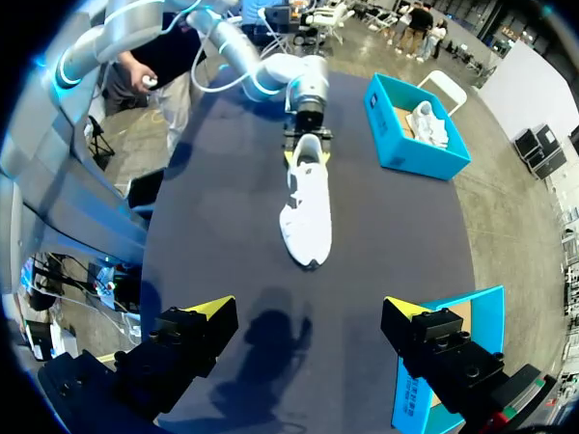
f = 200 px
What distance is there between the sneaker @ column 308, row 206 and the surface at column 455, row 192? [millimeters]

591 mm

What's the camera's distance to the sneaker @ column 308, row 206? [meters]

0.407 m

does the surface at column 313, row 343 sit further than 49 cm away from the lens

no

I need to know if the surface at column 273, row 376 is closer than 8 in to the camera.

no

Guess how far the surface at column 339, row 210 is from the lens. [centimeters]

49.7 cm

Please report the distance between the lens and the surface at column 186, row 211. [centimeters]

47.4 cm

